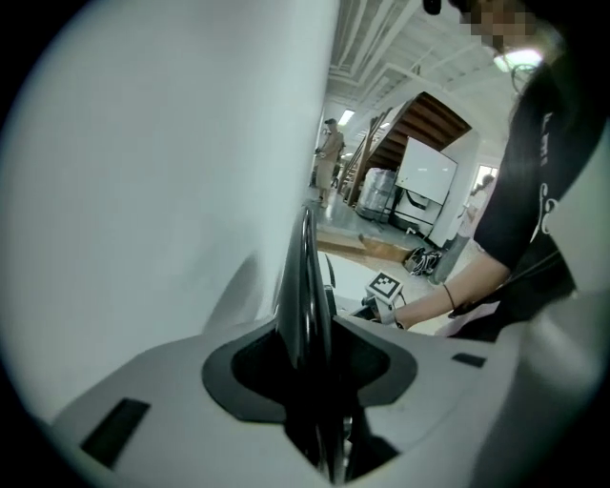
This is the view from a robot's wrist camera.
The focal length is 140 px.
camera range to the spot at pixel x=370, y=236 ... 2.08 m
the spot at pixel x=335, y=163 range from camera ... 2.76 m
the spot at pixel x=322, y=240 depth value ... 1.84 m
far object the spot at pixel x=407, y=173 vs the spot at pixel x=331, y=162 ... The spot at pixel x=331, y=162
